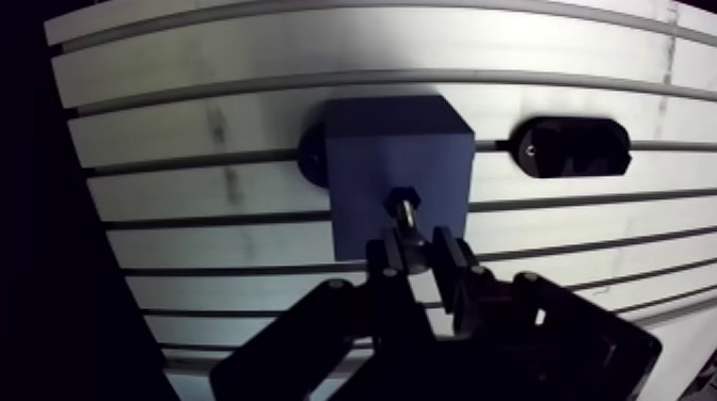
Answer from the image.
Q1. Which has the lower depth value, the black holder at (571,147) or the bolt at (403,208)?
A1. The bolt.

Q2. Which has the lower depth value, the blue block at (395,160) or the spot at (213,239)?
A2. The blue block at (395,160).

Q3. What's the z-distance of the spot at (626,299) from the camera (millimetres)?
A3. About 362 millimetres.

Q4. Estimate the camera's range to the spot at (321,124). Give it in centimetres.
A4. About 26.0 centimetres.

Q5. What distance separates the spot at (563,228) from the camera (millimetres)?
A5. About 311 millimetres.

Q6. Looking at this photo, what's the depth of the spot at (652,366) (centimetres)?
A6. About 8.8 centimetres.

